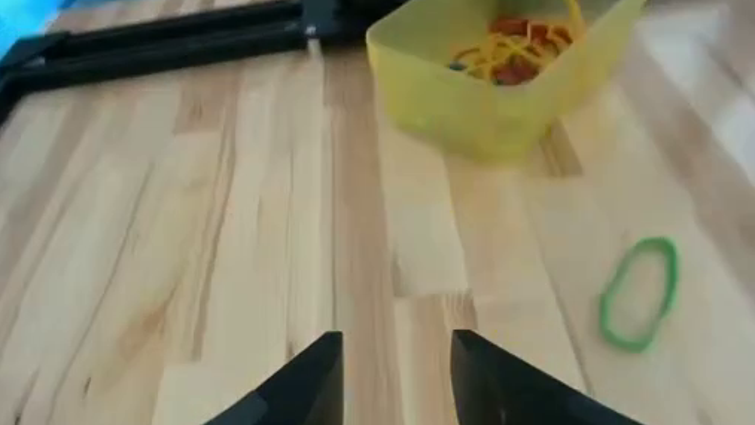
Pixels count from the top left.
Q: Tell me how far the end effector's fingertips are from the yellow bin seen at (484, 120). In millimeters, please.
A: 230mm, roughly.
